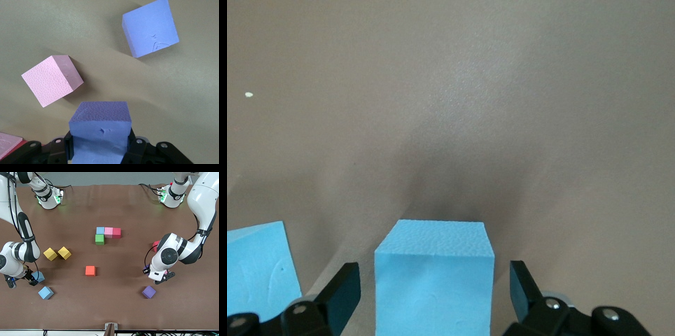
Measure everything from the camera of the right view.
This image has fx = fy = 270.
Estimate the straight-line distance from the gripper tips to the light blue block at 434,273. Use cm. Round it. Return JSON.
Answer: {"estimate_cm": 3}
